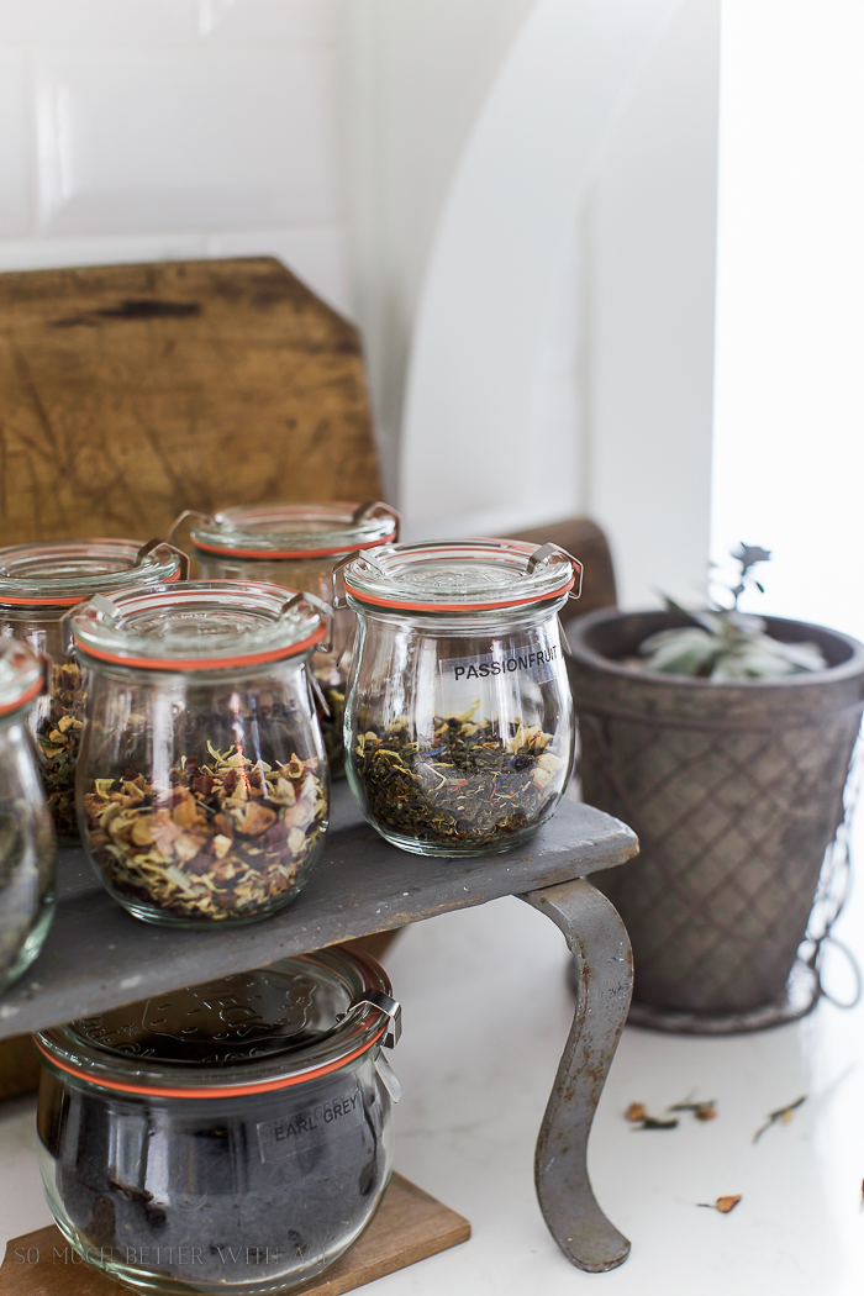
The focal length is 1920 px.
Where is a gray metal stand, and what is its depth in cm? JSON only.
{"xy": [583, 1073], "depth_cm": 59.8}
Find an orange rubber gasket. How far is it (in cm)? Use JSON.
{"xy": [219, 1089], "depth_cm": 55.0}
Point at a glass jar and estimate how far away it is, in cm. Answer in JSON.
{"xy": [201, 749], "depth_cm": 53.1}
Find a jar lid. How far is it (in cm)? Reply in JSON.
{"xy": [235, 1030], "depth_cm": 58.5}
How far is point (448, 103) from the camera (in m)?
0.79
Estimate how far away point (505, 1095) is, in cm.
71.4
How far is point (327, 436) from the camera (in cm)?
79.6
